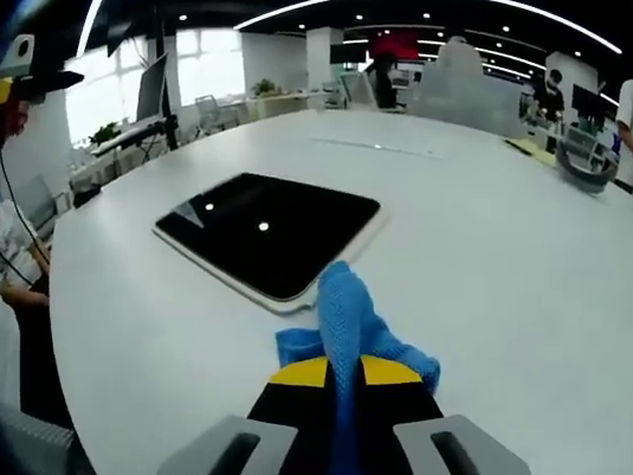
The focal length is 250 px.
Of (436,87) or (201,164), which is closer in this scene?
(201,164)

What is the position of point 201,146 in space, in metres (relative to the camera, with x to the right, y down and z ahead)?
(-0.341, -0.270, 0.648)

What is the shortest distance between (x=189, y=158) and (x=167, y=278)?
0.460 metres

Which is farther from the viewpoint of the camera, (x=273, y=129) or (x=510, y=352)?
(x=273, y=129)

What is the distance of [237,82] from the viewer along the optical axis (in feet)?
15.119

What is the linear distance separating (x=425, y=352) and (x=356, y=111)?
1.063m

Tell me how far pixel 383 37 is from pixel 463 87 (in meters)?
2.168

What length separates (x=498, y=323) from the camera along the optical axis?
0.408ft

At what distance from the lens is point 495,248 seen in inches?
7.38

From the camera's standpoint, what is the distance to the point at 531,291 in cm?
13.9

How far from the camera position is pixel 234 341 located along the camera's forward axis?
137 mm

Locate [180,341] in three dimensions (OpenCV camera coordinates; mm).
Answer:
(-90, 67, 136)

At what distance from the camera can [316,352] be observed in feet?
0.394

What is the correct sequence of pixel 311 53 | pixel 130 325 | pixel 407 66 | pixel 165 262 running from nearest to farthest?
pixel 130 325 → pixel 165 262 → pixel 311 53 → pixel 407 66

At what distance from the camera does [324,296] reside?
131mm

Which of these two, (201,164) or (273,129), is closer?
(201,164)

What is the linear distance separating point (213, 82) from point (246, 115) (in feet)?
4.368

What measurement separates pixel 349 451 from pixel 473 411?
0.071 metres

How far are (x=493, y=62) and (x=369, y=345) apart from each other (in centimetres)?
785.5

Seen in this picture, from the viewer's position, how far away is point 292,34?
198.75 inches

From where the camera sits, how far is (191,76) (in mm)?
3784

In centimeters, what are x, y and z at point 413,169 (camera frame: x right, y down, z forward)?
(14.6, -10.4, 35.1)

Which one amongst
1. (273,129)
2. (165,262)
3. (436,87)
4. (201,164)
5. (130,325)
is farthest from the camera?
(436,87)
